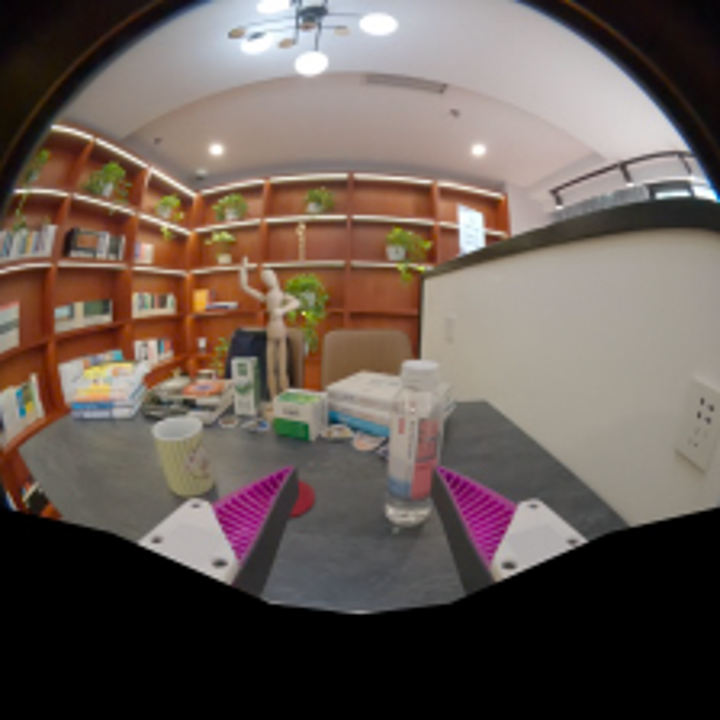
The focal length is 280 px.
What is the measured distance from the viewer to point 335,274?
2.366 metres

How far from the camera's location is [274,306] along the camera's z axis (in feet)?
2.275

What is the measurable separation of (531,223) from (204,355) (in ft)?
11.507

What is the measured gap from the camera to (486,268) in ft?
2.477

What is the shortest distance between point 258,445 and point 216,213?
244.8cm

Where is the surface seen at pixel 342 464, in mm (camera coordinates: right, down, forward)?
(-33, 179, 451)

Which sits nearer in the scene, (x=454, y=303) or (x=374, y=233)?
(x=454, y=303)

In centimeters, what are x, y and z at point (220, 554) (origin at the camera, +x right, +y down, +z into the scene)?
(-4.3, 5.9, 6.0)

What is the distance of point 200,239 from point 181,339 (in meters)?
0.983

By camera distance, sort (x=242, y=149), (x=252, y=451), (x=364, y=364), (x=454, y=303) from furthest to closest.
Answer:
(x=242, y=149)
(x=364, y=364)
(x=454, y=303)
(x=252, y=451)

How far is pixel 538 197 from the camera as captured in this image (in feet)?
6.689

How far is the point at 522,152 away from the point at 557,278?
2.068m

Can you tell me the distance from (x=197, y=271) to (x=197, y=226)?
434 mm

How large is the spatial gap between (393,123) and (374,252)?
1176mm

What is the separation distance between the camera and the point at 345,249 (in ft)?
7.703

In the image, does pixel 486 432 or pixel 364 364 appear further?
pixel 364 364

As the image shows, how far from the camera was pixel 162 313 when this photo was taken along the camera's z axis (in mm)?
1943

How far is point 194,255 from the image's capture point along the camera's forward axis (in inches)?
85.15

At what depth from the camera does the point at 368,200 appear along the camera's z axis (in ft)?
7.423

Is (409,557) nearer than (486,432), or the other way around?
(409,557)

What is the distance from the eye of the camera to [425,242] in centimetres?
220.3

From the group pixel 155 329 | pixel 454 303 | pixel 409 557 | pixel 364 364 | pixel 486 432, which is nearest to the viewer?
pixel 409 557

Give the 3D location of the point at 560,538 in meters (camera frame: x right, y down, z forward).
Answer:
(0.065, 0.058, 0.057)
